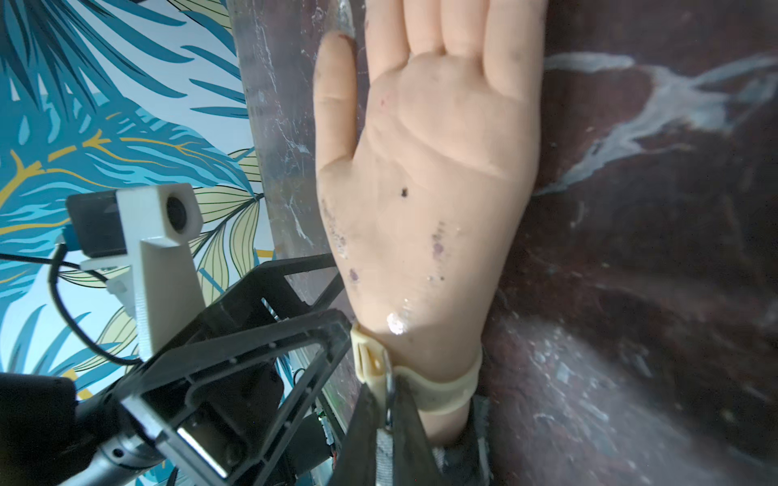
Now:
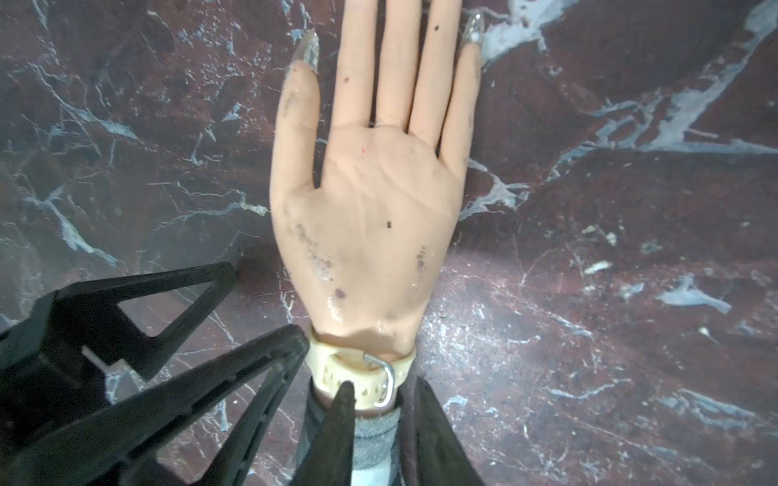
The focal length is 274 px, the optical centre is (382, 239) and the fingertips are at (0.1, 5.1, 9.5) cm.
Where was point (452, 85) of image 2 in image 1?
out of view
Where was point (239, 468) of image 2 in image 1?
[283, 426]
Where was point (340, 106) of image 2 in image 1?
[369, 58]
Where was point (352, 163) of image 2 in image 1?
[372, 122]
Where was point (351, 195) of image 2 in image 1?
[367, 161]
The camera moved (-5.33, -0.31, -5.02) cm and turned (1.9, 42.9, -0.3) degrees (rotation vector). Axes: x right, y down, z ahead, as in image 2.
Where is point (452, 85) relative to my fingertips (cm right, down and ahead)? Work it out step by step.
Match in image 1: out of view, so can't triangulate
Depth by eye: about 12.6 cm
Right of the camera: about 3.2 cm
Down from the camera: about -6.6 cm
From the fingertips = (right, down, depth) - fingertips = (3.2, -6.6, 12.6) - (0.1, 5.1, 9.5) = (3.1, -11.7, 3.1) cm
If I closed now, would that point be between the fingertips? no
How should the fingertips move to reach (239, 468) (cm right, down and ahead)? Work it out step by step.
Match in image 1: (283, 426)
Lens distortion: small
With the camera's turn undone = (283, 426) rotated by (-1.9, -42.9, 0.3) degrees = (-173, 655)
Disparity in x = -173 - 239 = -412 px
Pixels from centre = -173 - 382 = -555 px
Depth = (focal length * move right - pixels from centre * move ahead) / disparity = (274 * (-5.33) - (-555) * (-5.02)) / (-412) = (-1460.42 - 2786.1) / (-412) = -4246.52 / (-412) = 10.3 cm
Right of the camera: about -5.4 cm
Down from the camera: about 8.1 cm
From the fingertips = (right, down, depth) - fingertips = (-5.4, 8.1, 10.3) - (0.1, 5.1, 9.5) = (-5.5, 3.0, 0.8) cm
If I closed now, would that point be between the fingertips? no
